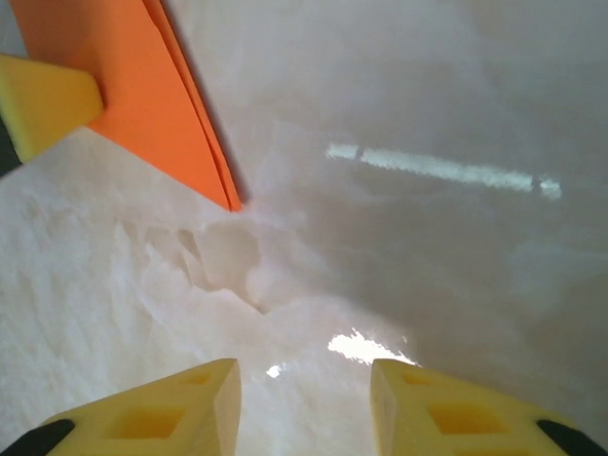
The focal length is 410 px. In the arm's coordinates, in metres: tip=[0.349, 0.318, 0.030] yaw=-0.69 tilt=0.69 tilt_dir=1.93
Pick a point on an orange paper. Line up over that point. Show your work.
Orange paper: pixel (102, 25)
Spot straight below the gripper: (350, 347)
Error right in the image ≈ -0.100 m
Error up in the image ≈ 0.103 m
Image right, in the arm's axes = (cos(yaw), sin(yaw)) = (cos(-0.69), sin(-0.69)) = (0.771, -0.637)
Image up, in the arm's axes = (-sin(yaw), cos(yaw)) = (0.637, 0.771)
Move = error right · image right + error up · image up = -0.100 · (0.771, -0.637) + 0.103 · (0.637, 0.771) = (-0.011, 0.143) m
Target = tip + move = (0.349, 0.318) + (-0.011, 0.143) = (0.338, 0.461) m
Distance to move = √((-0.011)² + 0.143²) = 0.143 m
Lined up already (within 0.02 m)? 0.143 ≥ 0.02, so no
